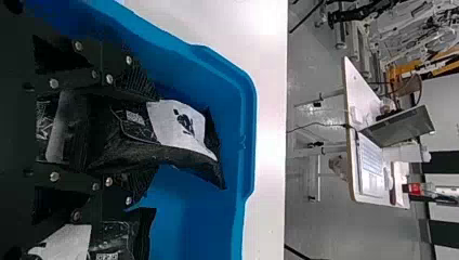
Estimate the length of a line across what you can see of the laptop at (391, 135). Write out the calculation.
True size ≈ 31.6 cm
Opposite edges: (359, 177), (414, 107)
Size in pixels = sqrt((414 - 359)^2 + (177 - 107)^2) = 89 px
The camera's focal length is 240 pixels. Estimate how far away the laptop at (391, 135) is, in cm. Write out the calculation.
Depth = focal length * true size / size in pixels = 240 * 31.6 / 89 = 85.2 cm
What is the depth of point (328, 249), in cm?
221.6
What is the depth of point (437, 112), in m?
7.716
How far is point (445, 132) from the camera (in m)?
7.568
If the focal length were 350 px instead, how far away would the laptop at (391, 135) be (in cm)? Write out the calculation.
Depth = focal length * true size / size in pixels = 350 * 31.6 / 89 = 124.3 cm
